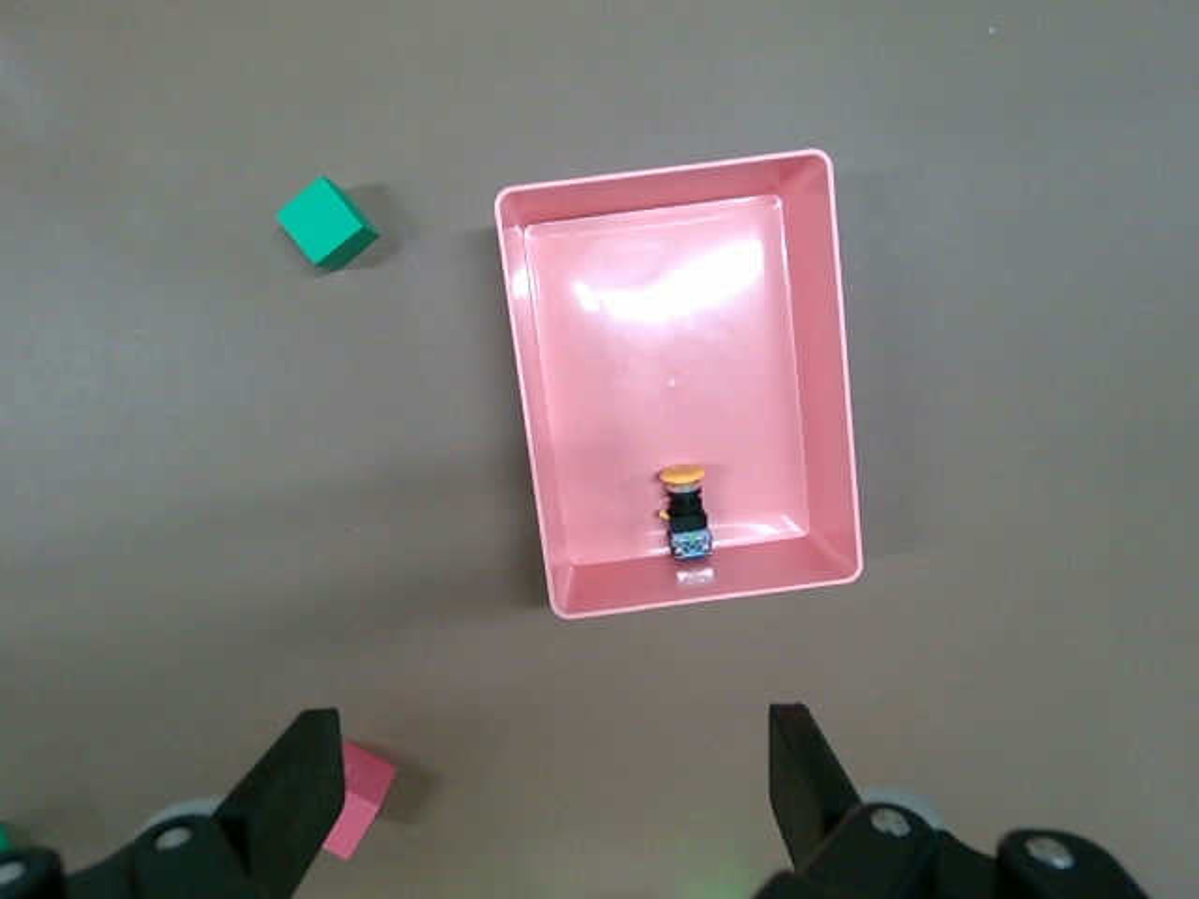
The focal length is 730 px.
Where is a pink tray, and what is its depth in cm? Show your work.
Pixel: (825, 358)
Opposite edges: (661, 170), (714, 600)
Apparent size = √((714 - 661)² + (600 - 170)²) = 433 px
True size ≈ 33.7 cm
Depth = focal length × true size / apparent size = 730 × 33.7 / 433 = 56.8 cm
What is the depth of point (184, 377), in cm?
62.7
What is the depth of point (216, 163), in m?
0.595
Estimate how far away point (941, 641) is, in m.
0.679
